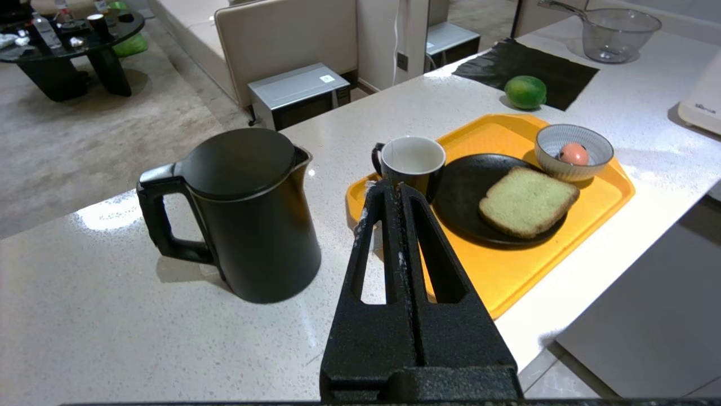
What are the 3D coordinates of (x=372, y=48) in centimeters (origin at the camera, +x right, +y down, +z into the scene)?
(8.1, -99.3, 226.1)

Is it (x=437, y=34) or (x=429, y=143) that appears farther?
(x=437, y=34)

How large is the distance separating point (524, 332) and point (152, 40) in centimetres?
408.7

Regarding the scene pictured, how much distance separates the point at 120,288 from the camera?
1.646 ft

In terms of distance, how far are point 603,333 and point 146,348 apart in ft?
3.642

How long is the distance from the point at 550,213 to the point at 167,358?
0.542 meters

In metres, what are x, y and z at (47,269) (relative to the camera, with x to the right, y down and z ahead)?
(-0.460, 0.091, 0.532)

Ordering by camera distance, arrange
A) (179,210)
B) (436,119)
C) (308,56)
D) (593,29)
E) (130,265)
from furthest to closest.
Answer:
(308,56)
(593,29)
(436,119)
(179,210)
(130,265)

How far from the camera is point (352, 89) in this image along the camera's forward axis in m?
2.590

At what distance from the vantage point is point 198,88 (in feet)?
9.004

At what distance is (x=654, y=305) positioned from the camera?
2.759 ft

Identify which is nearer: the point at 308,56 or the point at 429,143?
the point at 429,143

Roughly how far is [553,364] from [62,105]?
336.1cm

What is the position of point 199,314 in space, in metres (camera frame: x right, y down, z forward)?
(-0.208, 0.139, 0.471)

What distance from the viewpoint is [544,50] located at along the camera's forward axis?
3.203 ft

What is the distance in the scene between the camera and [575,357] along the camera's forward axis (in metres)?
1.132

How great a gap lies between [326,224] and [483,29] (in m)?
3.336

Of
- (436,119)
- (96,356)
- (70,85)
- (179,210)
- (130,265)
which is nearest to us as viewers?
(96,356)

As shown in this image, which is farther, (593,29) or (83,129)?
(83,129)

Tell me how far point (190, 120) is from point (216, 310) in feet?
7.524

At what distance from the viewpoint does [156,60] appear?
3.113 m

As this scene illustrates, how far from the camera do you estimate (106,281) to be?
0.512 metres

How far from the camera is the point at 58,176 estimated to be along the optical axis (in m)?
2.047
